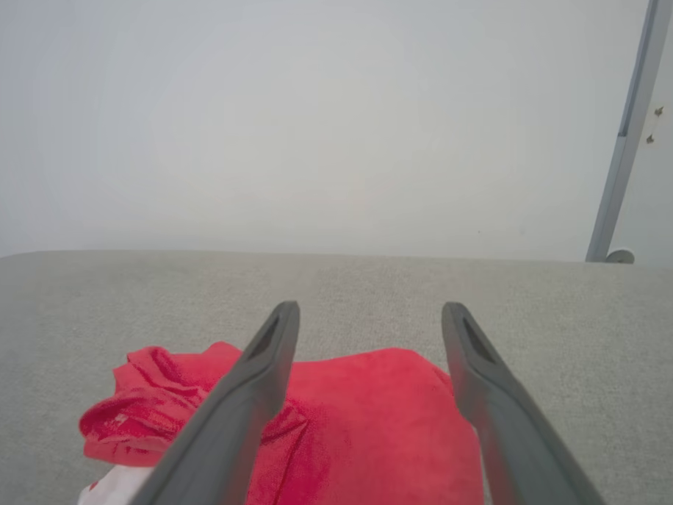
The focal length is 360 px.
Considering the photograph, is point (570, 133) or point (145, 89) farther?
point (145, 89)

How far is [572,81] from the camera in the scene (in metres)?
0.445

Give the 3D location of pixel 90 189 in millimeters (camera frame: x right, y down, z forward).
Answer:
(-481, -122, 749)

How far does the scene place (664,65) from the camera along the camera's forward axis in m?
0.426

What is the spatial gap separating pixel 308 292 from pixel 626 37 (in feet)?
1.565

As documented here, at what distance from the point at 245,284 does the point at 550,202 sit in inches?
17.39

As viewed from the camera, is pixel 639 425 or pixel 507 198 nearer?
pixel 639 425

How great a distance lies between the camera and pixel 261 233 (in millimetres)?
685

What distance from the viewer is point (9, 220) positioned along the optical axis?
0.857 m

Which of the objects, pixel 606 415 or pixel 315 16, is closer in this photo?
pixel 606 415

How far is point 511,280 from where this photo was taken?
350 mm

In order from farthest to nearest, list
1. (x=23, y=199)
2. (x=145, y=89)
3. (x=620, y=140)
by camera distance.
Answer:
(x=23, y=199) → (x=145, y=89) → (x=620, y=140)

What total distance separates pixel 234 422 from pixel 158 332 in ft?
1.018

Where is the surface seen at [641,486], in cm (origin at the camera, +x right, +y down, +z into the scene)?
(15.8, 12.2, 16.3)

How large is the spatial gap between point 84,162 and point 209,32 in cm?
36.8

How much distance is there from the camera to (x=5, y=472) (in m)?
0.232

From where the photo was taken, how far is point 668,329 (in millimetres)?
258

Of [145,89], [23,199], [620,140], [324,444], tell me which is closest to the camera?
[324,444]

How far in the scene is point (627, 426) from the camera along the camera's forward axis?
0.631 feet

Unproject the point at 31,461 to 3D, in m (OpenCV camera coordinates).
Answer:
(-0.200, 0.137, 0.236)

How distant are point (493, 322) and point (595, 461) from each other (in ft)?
0.417

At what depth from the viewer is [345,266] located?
1.385 ft

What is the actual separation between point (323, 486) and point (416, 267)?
0.912 feet
